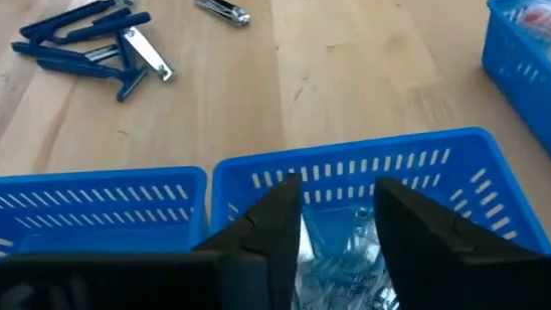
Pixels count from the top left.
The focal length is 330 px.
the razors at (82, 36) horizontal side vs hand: left
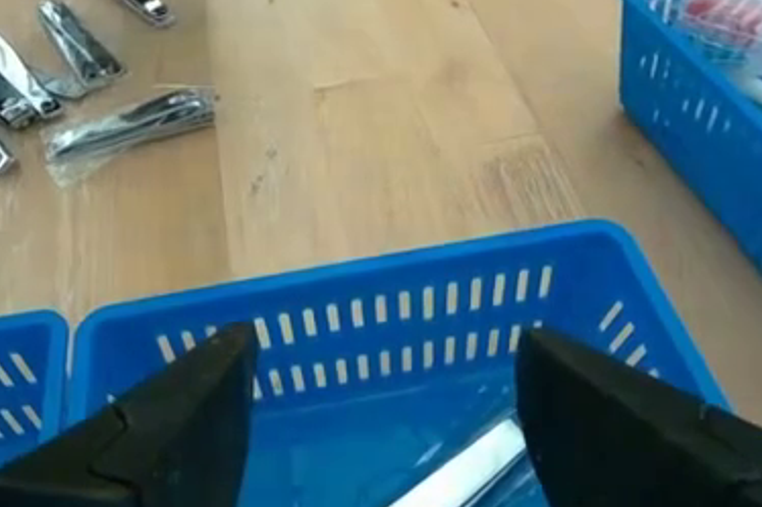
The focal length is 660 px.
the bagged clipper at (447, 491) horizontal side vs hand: right
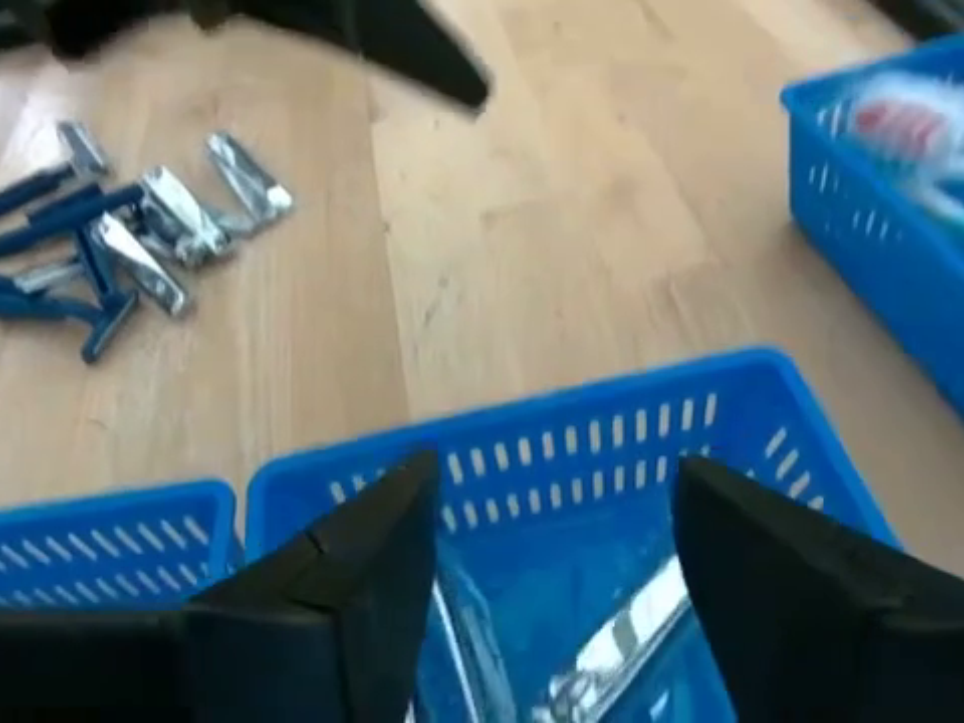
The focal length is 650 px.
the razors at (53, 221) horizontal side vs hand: left
